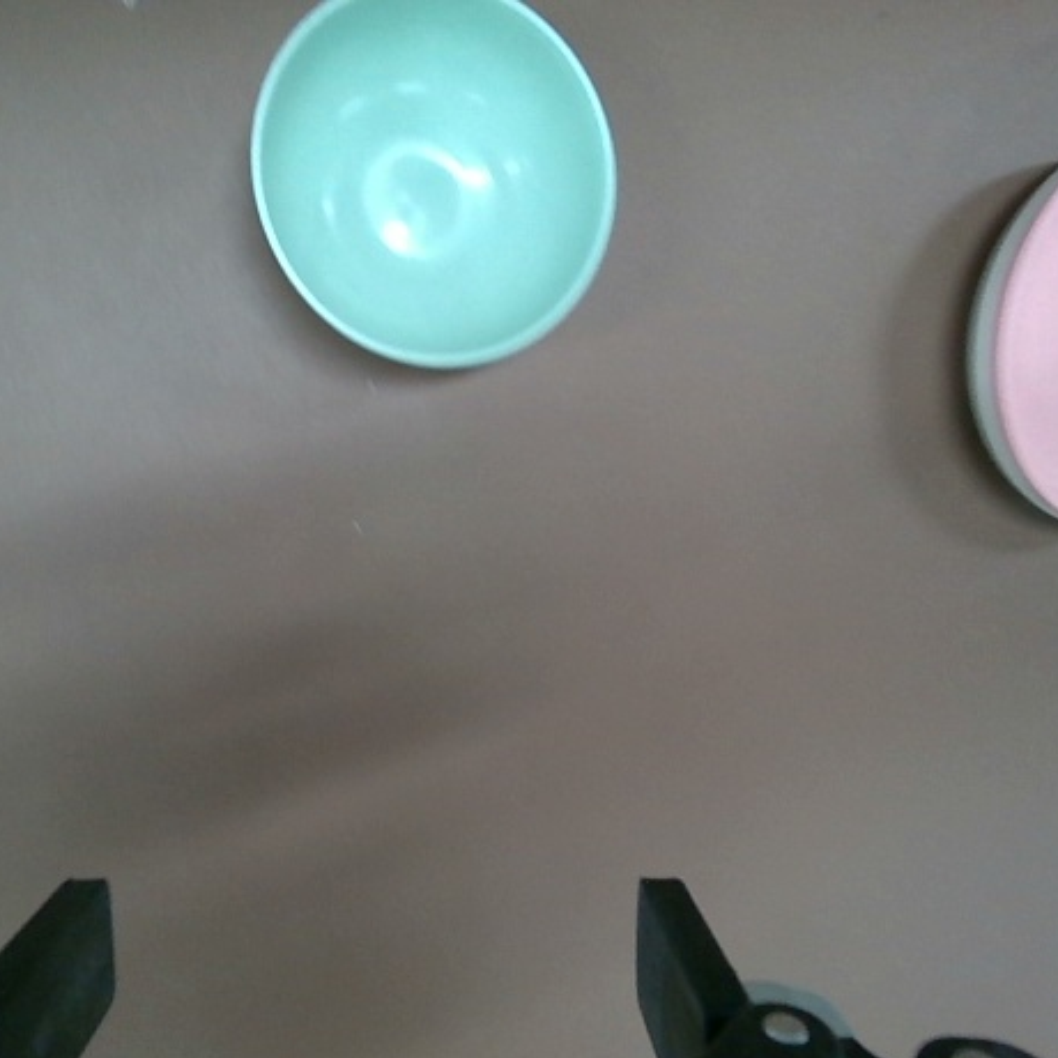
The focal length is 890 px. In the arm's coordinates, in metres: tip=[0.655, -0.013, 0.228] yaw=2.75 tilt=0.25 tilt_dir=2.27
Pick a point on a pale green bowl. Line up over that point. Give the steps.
Pale green bowl: at (433, 150)
Going straight down, the gripper lands at: (288, 599)
Gap right in the image ≈ 0.067 m
Gap up in the image ≈ 0.184 m
Image right, in the arm's axes = (cos(yaw), sin(yaw)) = (cos(2.75), sin(2.75)) = (-0.924, 0.382)
Image up, in the arm's axes = (-sin(yaw), cos(yaw)) = (-0.382, -0.924)
Move = gap right × image right + gap up × image up = 0.067 × (-0.924, 0.382) + 0.184 × (-0.382, -0.924) = (-0.132, -0.144) m
Goal = tip + move = (0.655, -0.013) + (-0.132, -0.144) = (0.523, -0.157) m
Length of the move = √((-0.132)² + (-0.144)²) = 0.195 m
Already lined up (within 0.02 m)? 0.195 ≥ 0.02, so no
